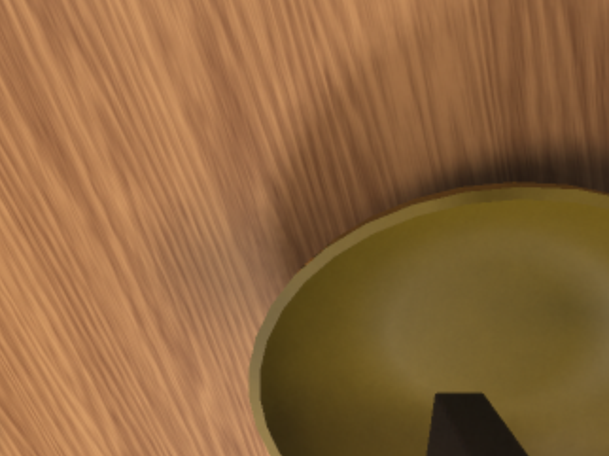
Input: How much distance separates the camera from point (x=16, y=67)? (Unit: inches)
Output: 6.8 inches
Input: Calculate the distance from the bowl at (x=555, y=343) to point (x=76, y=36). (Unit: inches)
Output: 6.2 inches
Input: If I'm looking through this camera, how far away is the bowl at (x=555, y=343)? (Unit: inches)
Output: 8.1 inches
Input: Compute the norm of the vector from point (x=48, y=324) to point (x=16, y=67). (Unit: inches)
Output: 3.5 inches
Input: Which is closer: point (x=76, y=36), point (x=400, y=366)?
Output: Point (x=76, y=36)
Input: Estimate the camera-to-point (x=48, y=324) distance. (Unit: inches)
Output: 8.7 inches
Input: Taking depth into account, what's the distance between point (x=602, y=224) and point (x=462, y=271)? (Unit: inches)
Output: 1.5 inches
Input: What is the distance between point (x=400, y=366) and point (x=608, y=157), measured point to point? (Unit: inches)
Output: 3.3 inches
